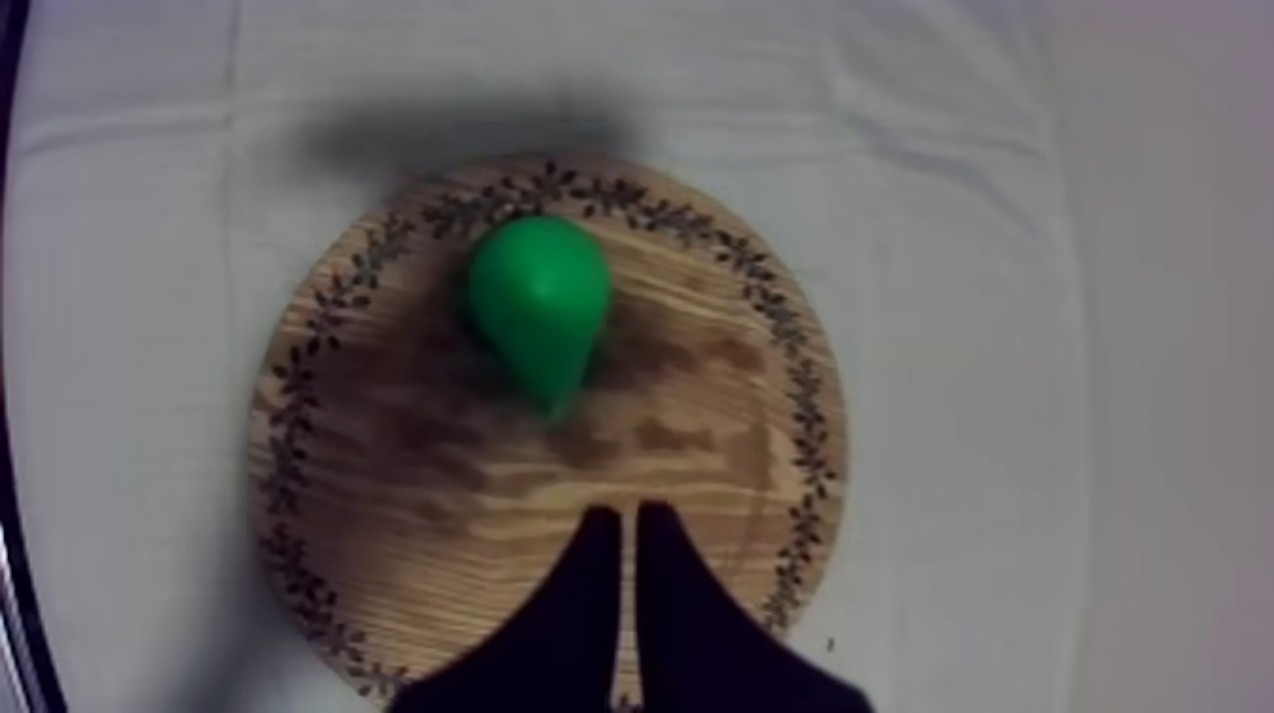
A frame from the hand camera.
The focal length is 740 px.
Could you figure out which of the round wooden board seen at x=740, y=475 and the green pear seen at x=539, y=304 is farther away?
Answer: the round wooden board
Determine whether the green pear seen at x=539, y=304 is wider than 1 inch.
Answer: yep
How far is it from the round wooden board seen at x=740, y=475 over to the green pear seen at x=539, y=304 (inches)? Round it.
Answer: roughly 6 inches
